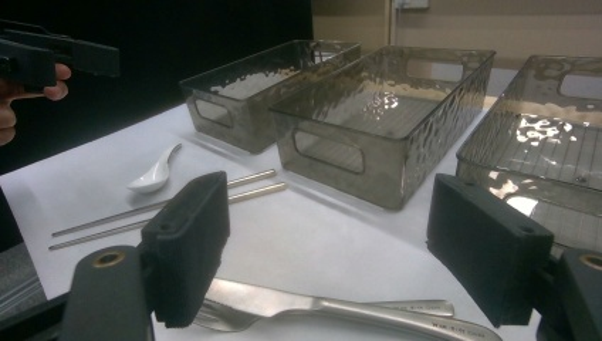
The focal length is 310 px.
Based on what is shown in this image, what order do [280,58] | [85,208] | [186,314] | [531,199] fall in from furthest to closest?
[280,58] > [85,208] > [531,199] > [186,314]

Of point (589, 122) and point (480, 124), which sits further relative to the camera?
point (589, 122)

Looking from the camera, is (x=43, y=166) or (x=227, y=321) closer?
(x=227, y=321)

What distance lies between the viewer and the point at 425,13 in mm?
1000

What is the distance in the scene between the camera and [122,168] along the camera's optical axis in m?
0.417

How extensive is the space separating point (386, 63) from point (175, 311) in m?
0.481

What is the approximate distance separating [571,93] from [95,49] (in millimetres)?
500

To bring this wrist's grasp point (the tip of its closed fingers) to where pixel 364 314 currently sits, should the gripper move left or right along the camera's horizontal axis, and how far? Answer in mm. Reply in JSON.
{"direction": "right", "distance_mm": 32}

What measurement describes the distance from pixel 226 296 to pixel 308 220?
98 mm

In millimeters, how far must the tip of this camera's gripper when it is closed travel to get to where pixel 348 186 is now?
194

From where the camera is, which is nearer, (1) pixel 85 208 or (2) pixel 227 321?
(2) pixel 227 321

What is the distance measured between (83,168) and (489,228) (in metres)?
0.501

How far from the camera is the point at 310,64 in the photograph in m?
0.603

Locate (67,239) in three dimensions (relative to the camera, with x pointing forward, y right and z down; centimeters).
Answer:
(31.2, -23.8, 6.9)

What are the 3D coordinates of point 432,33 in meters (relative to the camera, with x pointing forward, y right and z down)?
(1.019, 0.440, -0.459)

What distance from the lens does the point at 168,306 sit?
68mm

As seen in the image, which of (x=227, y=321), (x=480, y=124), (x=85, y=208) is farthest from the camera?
(x=85, y=208)

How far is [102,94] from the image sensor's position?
32.68 inches

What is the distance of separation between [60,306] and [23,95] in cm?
32.5

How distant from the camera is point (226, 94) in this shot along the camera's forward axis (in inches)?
20.00

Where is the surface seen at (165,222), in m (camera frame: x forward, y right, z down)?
(0.067, -0.029, 0.011)

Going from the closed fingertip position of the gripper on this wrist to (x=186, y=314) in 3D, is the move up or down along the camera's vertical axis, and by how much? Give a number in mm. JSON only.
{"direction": "down", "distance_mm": 24}

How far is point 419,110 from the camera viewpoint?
0.441 metres

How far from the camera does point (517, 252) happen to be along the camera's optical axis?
0.064m

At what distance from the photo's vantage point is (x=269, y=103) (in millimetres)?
382

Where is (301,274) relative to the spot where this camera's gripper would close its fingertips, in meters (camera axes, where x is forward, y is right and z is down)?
(0.128, -0.008, 0.072)

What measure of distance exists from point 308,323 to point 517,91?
328mm
